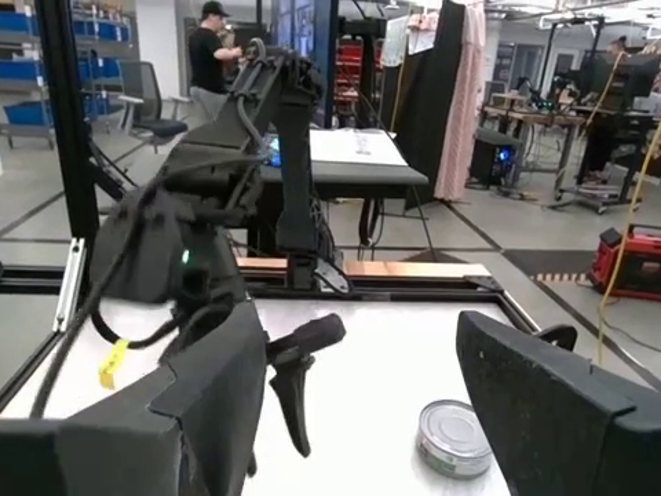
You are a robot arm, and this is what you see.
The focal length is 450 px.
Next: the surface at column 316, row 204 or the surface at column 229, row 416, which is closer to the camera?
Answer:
The surface at column 229, row 416.
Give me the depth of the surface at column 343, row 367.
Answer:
63.5 cm.
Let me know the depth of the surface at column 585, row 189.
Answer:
461.1 cm.
